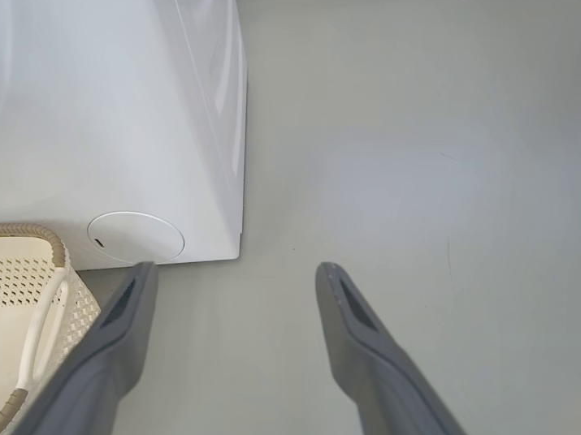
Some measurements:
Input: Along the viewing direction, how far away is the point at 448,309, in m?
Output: 0.446 meters
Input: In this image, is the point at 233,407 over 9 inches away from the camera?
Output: yes
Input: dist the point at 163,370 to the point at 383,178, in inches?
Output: 14.5 inches
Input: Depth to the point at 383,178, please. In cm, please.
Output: 56.0 centimeters
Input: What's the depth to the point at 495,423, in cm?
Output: 37.9 centimeters
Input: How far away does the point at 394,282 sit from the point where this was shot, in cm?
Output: 46.8 centimeters
